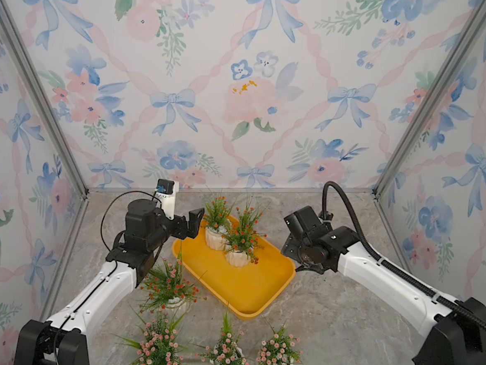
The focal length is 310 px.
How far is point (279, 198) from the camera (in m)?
1.208
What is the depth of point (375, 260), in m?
0.537
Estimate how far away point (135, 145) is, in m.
1.104
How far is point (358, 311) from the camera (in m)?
0.926
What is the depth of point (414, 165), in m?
1.065
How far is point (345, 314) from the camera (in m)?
0.917
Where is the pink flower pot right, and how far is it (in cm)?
(275, 358), 69.1 cm
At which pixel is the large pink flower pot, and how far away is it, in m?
(159, 351), 0.693 m
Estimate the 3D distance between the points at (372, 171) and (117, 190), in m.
1.004
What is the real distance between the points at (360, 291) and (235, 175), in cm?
60.2
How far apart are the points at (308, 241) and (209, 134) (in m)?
0.584
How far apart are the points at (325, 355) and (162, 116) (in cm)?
87.0
